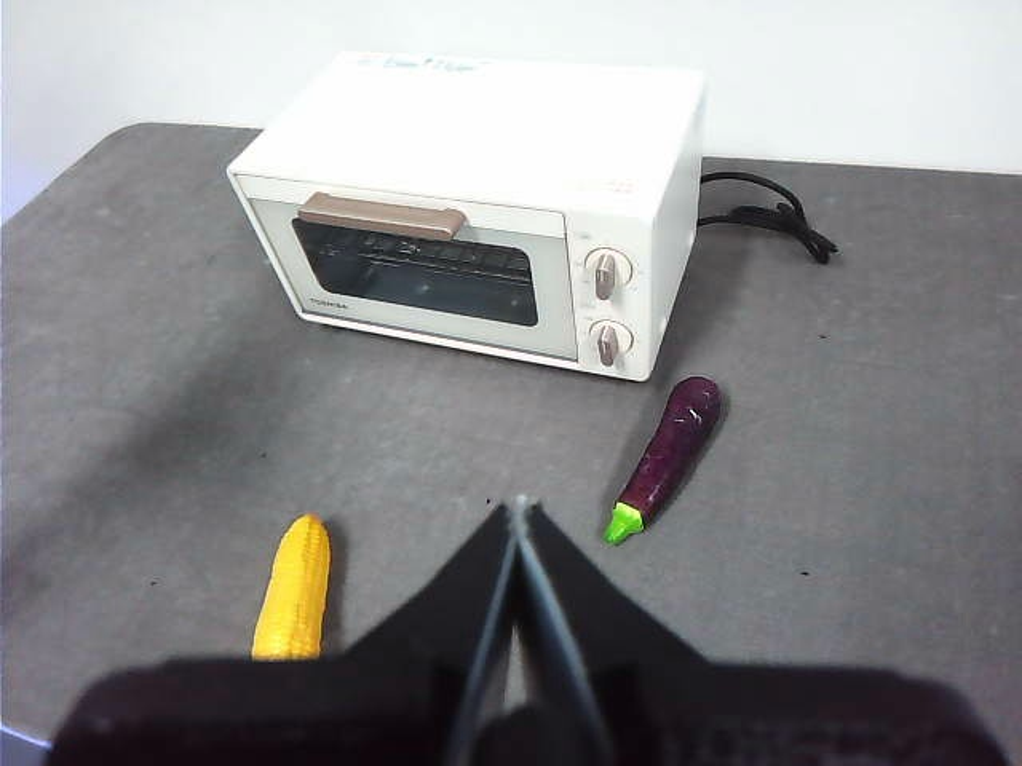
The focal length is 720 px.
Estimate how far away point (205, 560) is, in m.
0.59
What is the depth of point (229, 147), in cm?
102.0
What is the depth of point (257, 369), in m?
0.72
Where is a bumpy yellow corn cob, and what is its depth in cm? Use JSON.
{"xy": [289, 629], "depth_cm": 49.8}
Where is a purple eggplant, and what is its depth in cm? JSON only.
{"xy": [690, 415], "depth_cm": 58.2}
